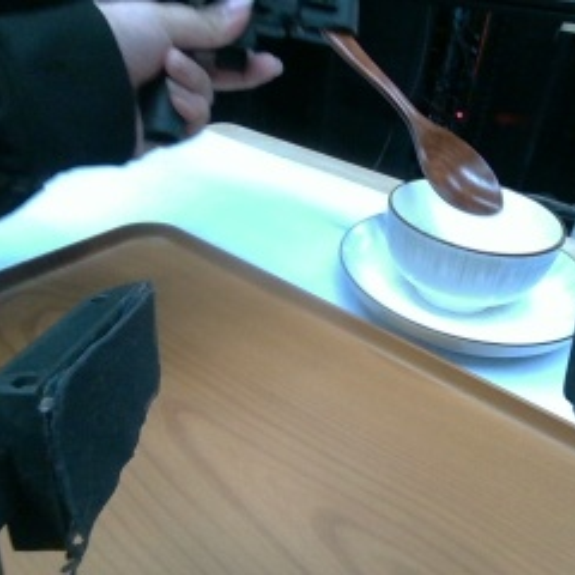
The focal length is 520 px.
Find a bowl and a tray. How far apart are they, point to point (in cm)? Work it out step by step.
Bowl: at (470, 259), depth ≈ 30.3 cm
Tray: at (339, 458), depth ≈ 25.3 cm
Difference in the image plane ≈ 12.7 cm
Depth difference = 30.3 - 25.3 = 5.0 cm
Distance = √(difference in the image plane² + depth difference²) = √(12.7² + 5.0²) = 13.6 cm
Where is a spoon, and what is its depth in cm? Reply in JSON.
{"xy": [454, 166], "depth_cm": 33.1}
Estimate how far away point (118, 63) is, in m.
0.254
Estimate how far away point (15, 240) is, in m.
0.405
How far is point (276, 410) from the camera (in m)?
0.277
